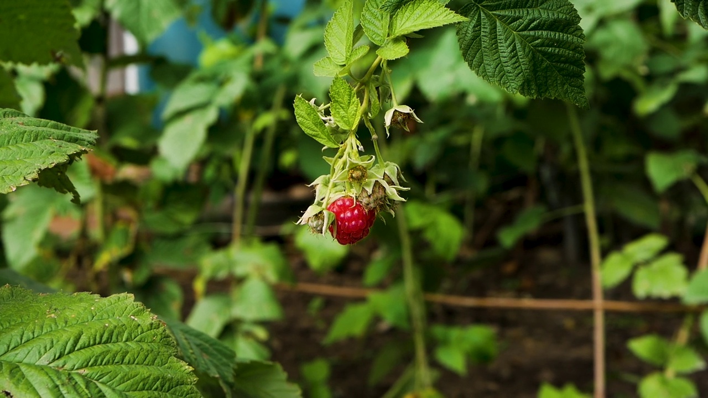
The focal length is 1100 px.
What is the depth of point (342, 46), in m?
0.436
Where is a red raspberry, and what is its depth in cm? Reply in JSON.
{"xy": [350, 220], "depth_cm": 44.9}
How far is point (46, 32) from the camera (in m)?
0.539
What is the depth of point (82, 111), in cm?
87.9
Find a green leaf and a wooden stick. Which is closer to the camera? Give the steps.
Green leaf: at (203, 351), depth ≈ 49.3 cm
Wooden stick: at (506, 303), depth ≈ 92.3 cm
Depths: 49.3 < 92.3
Closer to the camera: green leaf
